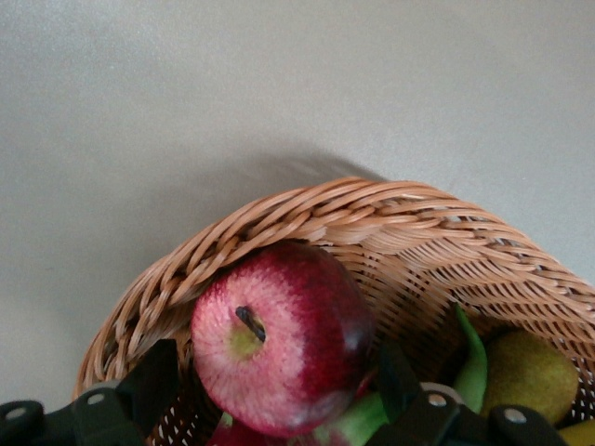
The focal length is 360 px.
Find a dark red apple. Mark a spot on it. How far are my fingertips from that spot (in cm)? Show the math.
Where the fingertips would meet: at (277, 363), depth: about 16.4 cm
Dark red apple: at (279, 339), depth: about 12.3 cm
Forward = object depth - fingertip depth = 12.3 - 16.4 = -4.1 cm
Right of the fingertips: about 0.3 cm
Down from the fingertips: about -2.4 cm
Straight-line distance = sqrt(forward^2 + right^2 + down^2) = sqrt((-4.1)^2 + 0.3^2 + (-2.4)^2) = 4.8 cm
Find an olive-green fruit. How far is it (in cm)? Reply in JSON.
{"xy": [530, 372], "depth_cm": 19.6}
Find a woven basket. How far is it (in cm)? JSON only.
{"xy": [307, 209], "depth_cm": 13.8}
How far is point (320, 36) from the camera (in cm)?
18.3
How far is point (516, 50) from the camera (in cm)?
20.1
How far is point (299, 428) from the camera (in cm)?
12.6
